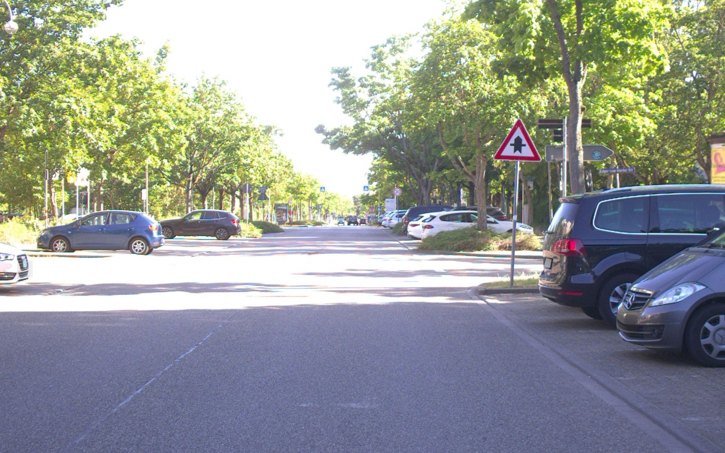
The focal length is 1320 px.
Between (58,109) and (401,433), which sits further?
(58,109)

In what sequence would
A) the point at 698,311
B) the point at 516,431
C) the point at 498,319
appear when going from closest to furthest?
the point at 516,431, the point at 698,311, the point at 498,319

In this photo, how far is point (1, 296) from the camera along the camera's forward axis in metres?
22.7

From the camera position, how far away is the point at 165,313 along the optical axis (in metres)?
19.2

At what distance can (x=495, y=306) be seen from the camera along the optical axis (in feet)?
68.6

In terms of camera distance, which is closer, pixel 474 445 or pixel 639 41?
pixel 474 445

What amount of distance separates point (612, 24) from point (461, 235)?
22399 millimetres

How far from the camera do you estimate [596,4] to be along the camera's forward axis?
2538 centimetres

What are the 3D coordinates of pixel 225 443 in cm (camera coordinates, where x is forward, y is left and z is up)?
(863, 89, -141)

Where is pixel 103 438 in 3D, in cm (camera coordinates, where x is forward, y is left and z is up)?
(879, 172, -140)

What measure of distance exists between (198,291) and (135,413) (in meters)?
14.4

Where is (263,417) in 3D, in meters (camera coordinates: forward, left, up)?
(9.60, 0.72, -1.38)

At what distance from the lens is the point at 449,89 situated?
44254 millimetres

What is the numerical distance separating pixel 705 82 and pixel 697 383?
128 feet

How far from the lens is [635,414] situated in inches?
397

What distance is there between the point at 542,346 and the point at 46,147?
3342 cm

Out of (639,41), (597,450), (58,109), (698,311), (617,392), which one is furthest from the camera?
(58,109)

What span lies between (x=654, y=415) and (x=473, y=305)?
11151mm

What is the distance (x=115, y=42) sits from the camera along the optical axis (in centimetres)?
4462

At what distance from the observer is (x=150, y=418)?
9.49m

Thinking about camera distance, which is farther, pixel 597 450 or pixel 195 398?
pixel 195 398

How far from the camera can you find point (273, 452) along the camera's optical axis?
8418 mm

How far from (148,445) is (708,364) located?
5.92m
